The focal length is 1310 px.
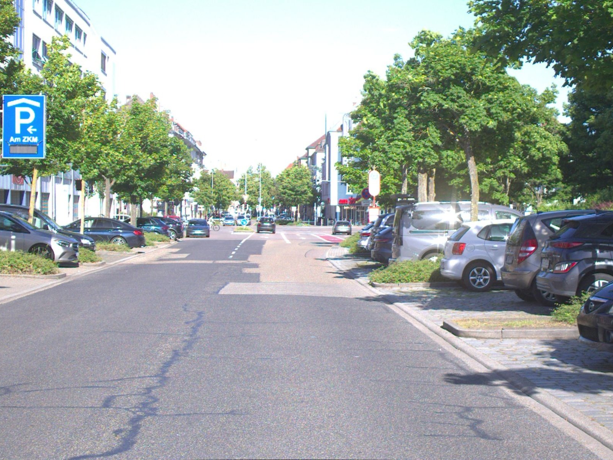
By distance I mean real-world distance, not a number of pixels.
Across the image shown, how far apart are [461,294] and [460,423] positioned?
53.7 feet

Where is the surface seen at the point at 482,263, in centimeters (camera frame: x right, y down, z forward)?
(356, 68, 2666)

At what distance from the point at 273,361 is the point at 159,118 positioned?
50170 mm

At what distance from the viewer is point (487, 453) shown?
859 cm

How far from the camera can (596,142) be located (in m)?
72.8

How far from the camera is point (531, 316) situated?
20166 millimetres

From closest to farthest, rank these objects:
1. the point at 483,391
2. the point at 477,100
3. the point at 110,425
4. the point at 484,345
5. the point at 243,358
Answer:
the point at 110,425 → the point at 483,391 → the point at 243,358 → the point at 484,345 → the point at 477,100

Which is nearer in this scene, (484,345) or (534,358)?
(534,358)

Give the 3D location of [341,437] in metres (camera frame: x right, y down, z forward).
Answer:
(0.24, 1.41, 8.99)

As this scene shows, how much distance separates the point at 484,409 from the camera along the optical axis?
10745 mm

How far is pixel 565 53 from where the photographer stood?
16.7 m

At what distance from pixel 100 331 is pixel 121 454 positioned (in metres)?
8.76

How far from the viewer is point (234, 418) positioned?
32.1 feet

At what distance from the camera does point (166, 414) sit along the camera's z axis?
990 cm

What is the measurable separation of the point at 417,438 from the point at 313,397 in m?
2.07

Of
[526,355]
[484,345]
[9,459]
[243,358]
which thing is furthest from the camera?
[484,345]

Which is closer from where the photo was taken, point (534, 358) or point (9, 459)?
point (9, 459)

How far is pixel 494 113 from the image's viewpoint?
28.6 m

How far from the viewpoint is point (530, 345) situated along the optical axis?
15.8 meters

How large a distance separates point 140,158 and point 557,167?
79.4ft

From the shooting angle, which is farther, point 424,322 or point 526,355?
point 424,322

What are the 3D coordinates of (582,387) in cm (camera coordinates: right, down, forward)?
(249, 141, 1190)

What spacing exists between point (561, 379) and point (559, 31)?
5.94m
